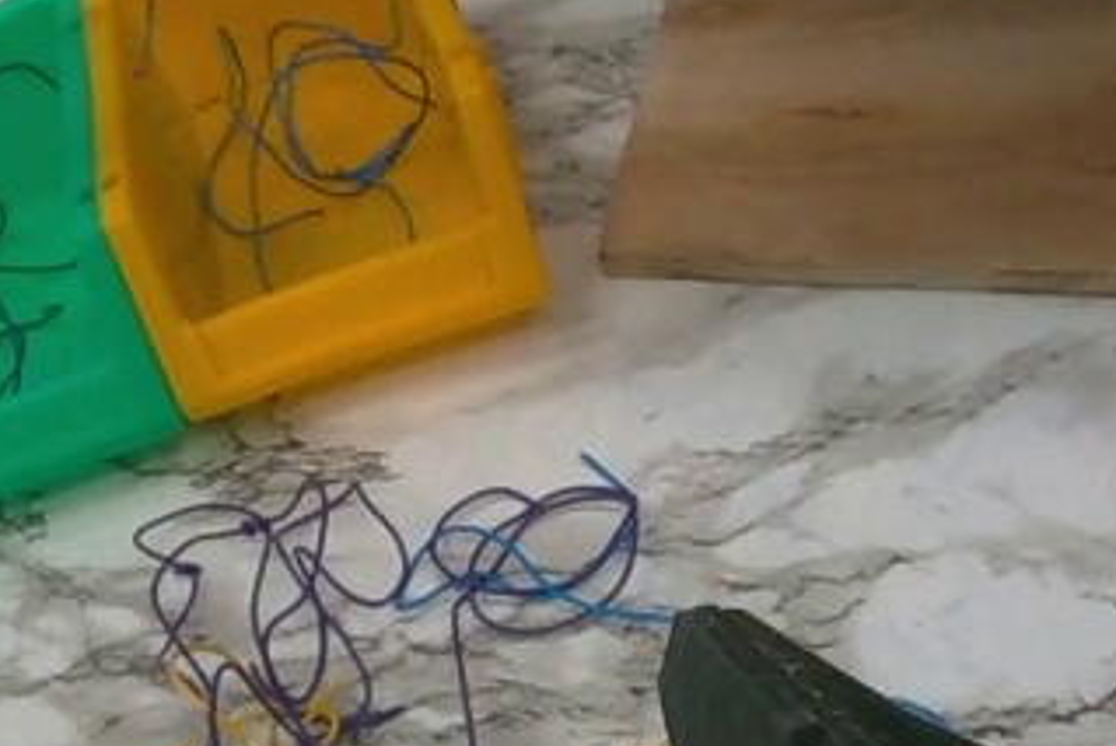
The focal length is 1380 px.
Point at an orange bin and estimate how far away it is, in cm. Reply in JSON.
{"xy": [313, 204], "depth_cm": 49.7}
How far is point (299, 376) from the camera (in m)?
0.42
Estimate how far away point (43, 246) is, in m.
0.54
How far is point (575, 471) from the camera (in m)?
0.41
